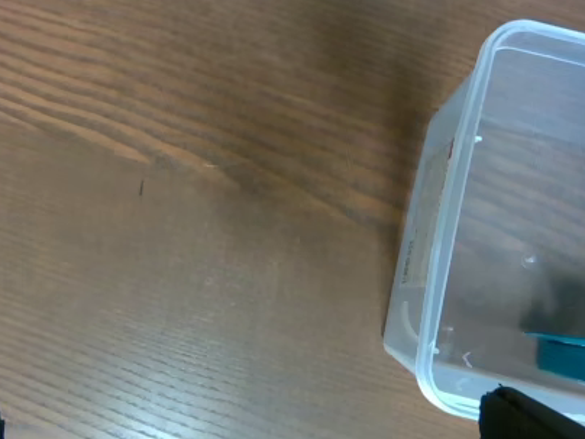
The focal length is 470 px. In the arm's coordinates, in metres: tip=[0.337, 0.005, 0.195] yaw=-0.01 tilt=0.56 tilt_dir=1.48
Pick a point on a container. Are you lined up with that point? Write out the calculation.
Container: pixel (561, 238)
Going straight down, the gripper lands at: (239, 333)
Error right in the image ≈ 0.212 m
Error up in the image ≈ 0.064 m
Image right, in the arm's axes = (cos(yaw), sin(yaw)) = (cos(-0.01), sin(-0.01)) = (1.000, -0.010)
Image up, in the arm's axes = (-sin(yaw), cos(yaw)) = (0.010, 1.000)
Move = error right * image right + error up * image up = 0.212 * (1.000, -0.010) + 0.064 * (0.010, 1.000) = (0.213, 0.062) m
New position = tip + move = (0.337, 0.005) + (0.213, 0.062) = (0.550, 0.067) m
Distance to move = sqrt(0.213^2 + 0.062^2) = 0.222 m
Lined up (within 0.02 m)? 0.222 >= 0.02, so no
